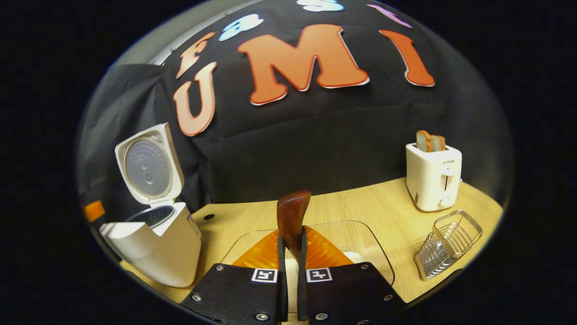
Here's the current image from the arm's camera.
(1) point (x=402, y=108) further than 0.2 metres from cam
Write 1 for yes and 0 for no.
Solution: 1
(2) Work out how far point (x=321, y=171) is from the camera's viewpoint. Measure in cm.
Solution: 49.4
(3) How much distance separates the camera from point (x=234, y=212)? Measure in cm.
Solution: 52.7
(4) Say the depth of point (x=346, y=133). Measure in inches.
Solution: 16.8
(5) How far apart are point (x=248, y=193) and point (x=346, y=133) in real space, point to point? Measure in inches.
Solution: 17.5
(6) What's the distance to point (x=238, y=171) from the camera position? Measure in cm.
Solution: 54.1
